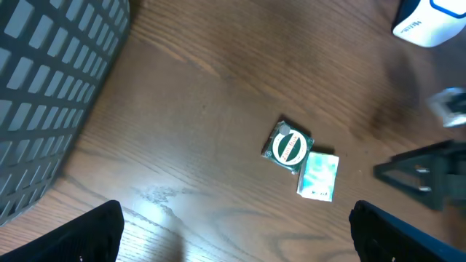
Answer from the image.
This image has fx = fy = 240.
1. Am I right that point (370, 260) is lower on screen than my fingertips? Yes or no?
Yes
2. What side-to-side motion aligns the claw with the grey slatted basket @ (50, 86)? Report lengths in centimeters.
17.7 centimeters to the left
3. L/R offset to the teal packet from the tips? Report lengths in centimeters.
13.5 centimeters to the right
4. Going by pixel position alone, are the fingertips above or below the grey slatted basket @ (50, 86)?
Below
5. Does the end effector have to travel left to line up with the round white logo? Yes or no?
No
